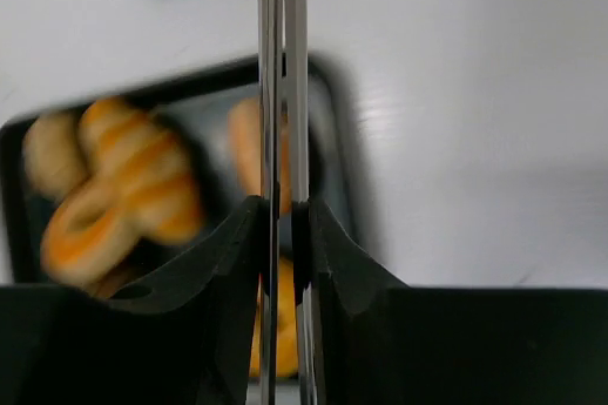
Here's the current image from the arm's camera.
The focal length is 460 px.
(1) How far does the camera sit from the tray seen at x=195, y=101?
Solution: 37.2 centimeters
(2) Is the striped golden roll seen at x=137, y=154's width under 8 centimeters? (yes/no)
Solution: yes
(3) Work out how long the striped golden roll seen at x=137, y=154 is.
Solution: 12.8 centimeters
